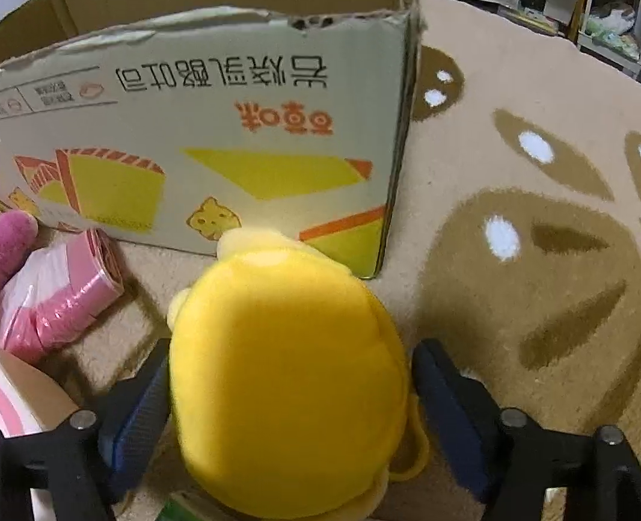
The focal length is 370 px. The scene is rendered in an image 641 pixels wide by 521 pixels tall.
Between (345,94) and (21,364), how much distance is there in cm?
15.3

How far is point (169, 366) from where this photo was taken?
0.101 metres

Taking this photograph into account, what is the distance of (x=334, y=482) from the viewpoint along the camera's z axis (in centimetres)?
8.8

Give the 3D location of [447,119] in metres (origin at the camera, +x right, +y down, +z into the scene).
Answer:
(0.079, -0.086, 0.208)

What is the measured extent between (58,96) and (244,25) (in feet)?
0.228

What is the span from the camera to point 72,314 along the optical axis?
5.26 inches

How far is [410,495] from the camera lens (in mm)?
111

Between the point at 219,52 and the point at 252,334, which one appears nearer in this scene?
the point at 219,52

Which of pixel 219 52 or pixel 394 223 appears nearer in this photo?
pixel 219 52

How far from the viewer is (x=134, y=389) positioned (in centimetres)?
8.3

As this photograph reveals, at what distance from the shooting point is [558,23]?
0.719m

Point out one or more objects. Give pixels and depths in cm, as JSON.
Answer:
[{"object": "yellow plush", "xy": [288, 389], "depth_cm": 9.5}, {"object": "cardboard box", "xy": [204, 136], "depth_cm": 10.0}]

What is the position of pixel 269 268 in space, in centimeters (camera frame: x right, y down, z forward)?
(-1.5, 0.2, 11.0)

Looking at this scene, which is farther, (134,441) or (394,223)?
(394,223)

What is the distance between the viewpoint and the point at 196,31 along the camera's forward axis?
0.224 ft

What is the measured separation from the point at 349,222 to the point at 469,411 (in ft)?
0.238

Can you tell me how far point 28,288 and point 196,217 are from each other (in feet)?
0.305

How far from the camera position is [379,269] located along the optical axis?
0.152m
